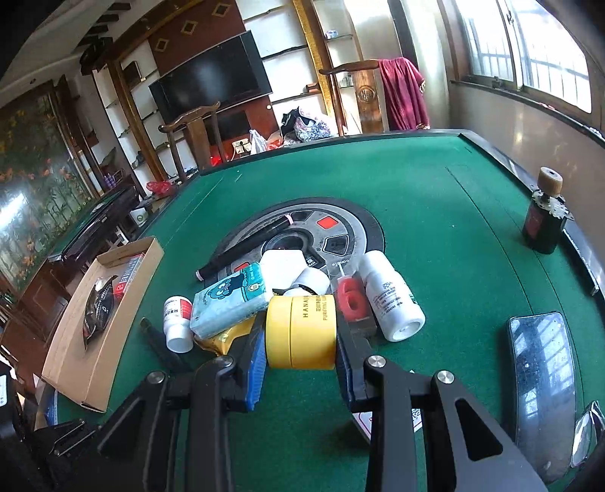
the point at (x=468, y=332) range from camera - 14.9 cm.
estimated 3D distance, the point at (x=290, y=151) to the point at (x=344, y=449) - 63.7 cm.
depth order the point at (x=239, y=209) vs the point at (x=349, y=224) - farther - The point at (x=239, y=209).
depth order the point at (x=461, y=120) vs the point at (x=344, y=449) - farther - The point at (x=461, y=120).
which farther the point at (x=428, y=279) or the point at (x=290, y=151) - The point at (x=290, y=151).
